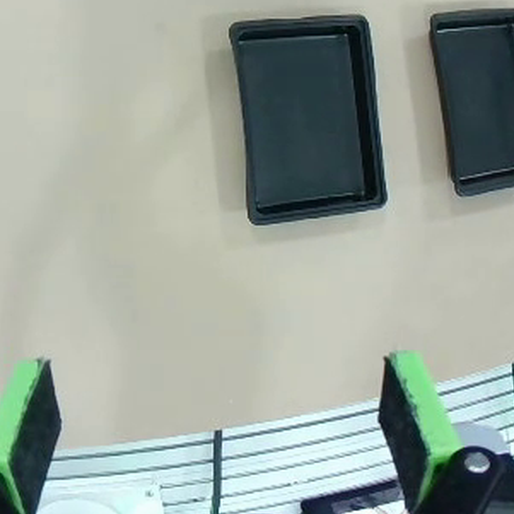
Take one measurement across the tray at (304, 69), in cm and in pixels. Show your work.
Physical size ≈ 18.9 cm
Edges: (299, 18), (317, 216)
Size in the image = √((317 − 299)² + (216 − 18)²) = 199 px
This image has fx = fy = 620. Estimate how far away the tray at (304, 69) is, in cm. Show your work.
Distance from the camera = focal length × physical size / size in the image = 620 × 18.9 / 199 = 58.9 cm
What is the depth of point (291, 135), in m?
0.601
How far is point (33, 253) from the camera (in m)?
0.573
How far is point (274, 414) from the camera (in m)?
0.617
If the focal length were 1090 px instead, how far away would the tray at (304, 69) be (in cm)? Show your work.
Distance from the camera = focal length × physical size / size in the image = 1090 × 18.9 / 199 = 103.5 cm
